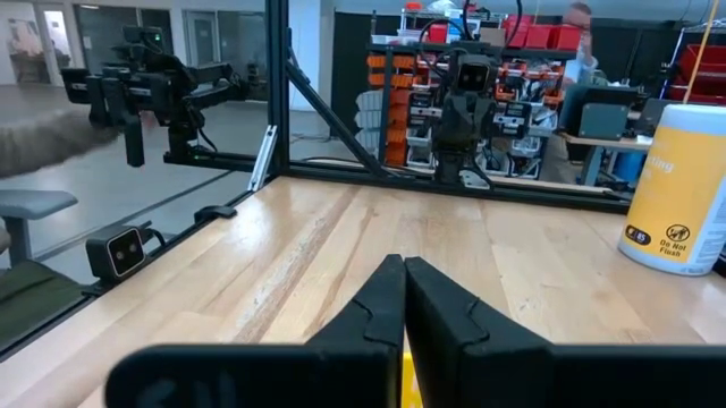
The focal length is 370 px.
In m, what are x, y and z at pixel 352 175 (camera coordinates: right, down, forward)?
(-0.030, -0.069, 0.773)

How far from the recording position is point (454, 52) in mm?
580

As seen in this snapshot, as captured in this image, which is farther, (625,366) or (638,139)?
(638,139)

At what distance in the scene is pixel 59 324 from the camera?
33.2cm

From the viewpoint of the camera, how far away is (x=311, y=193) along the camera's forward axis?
27.78 inches

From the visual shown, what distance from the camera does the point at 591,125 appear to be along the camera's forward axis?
194.7cm

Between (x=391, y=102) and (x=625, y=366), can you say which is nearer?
(x=625, y=366)

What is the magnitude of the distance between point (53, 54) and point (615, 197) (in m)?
5.080

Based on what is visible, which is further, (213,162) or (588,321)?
(213,162)

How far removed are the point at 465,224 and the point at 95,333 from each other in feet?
1.632

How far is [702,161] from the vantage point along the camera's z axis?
439mm

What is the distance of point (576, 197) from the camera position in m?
0.718

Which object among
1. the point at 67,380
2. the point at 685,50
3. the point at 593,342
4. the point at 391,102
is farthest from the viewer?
the point at 685,50

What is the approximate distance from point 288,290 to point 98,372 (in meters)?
0.176

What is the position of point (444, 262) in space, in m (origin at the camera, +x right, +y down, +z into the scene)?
(0.101, 0.071, 0.483)

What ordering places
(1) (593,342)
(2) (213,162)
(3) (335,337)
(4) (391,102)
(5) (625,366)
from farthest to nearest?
(4) (391,102) > (2) (213,162) > (1) (593,342) > (3) (335,337) > (5) (625,366)

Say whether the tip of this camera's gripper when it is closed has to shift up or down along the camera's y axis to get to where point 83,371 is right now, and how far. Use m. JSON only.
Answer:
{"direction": "down", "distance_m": 0.109}

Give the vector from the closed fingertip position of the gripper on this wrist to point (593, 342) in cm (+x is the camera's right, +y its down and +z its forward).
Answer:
(21.3, 11.4, 25.3)

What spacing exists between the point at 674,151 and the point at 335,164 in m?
0.579

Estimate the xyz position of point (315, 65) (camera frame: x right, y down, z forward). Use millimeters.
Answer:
(-636, -1799, 4656)

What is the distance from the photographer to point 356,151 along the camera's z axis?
75.4 cm

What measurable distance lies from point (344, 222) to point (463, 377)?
0.526 metres

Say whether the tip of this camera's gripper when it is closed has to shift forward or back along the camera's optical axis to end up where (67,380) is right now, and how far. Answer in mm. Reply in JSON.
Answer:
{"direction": "forward", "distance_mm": 169}

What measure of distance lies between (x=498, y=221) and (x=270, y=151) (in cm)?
45.3

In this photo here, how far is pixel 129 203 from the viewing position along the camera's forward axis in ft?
8.808

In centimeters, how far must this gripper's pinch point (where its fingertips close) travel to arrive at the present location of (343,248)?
39.9

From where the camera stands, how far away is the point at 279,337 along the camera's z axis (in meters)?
0.335
